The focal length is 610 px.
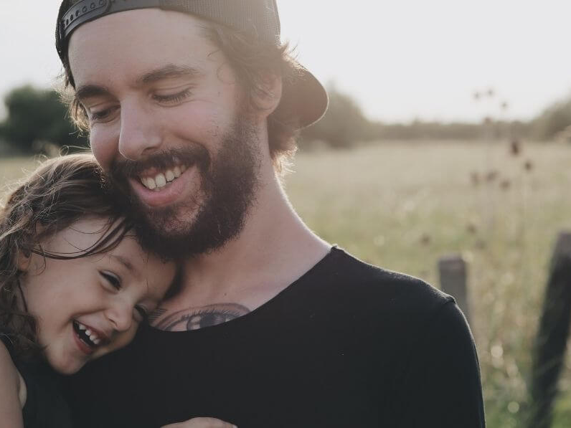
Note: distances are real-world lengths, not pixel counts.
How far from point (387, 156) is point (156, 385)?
31.4 metres

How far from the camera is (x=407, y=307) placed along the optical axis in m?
1.54

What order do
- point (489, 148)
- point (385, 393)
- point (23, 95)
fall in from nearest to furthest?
point (385, 393) < point (489, 148) < point (23, 95)

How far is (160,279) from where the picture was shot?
6.37 feet

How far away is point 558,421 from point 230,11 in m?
3.60

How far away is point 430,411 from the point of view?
4.66 feet

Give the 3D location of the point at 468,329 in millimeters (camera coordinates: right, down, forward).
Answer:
(454, 286, 1514)

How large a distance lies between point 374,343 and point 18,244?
44.1 inches

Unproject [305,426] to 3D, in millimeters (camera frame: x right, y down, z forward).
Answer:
(49, 510, 1467)

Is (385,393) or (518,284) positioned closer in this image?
(385,393)

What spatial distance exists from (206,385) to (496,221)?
3.27 m

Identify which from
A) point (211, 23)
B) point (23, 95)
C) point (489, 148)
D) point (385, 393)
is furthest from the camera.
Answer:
point (23, 95)

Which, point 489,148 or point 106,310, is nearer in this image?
point 106,310

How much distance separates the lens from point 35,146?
3358 mm

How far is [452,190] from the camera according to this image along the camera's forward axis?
50.7ft

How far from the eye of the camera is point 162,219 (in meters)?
1.81

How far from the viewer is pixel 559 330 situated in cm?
354

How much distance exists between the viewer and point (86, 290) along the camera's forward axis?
1842mm

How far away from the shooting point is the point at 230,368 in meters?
1.57

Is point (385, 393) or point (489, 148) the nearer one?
point (385, 393)

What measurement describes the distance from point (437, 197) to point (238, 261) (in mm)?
12263

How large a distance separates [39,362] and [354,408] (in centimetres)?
97

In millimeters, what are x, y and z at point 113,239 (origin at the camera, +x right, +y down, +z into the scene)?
(-532, 80, 1895)
